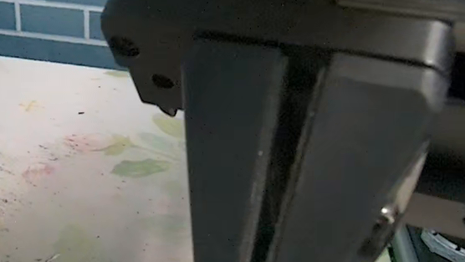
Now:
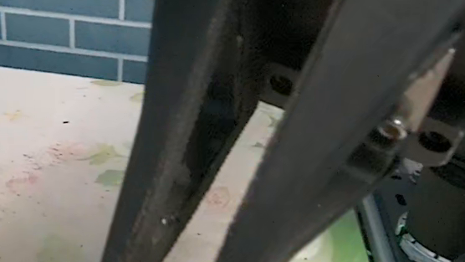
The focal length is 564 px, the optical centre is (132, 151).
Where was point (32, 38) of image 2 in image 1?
[46, 29]
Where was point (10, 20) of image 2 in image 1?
[25, 11]
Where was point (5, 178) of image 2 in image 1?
[21, 169]
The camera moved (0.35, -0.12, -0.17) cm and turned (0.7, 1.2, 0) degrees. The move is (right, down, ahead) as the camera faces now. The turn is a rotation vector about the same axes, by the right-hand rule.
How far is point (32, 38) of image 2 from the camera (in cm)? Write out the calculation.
Same point in image 1: (46, 29)
Lens distortion: small, but non-square pixels can throw off triangulation
Estimated depth ≈ 71.2 cm
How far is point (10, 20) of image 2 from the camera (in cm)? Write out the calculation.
Same point in image 1: (25, 11)
Lens distortion: small, but non-square pixels can throw off triangulation
Estimated depth ≈ 70.8 cm
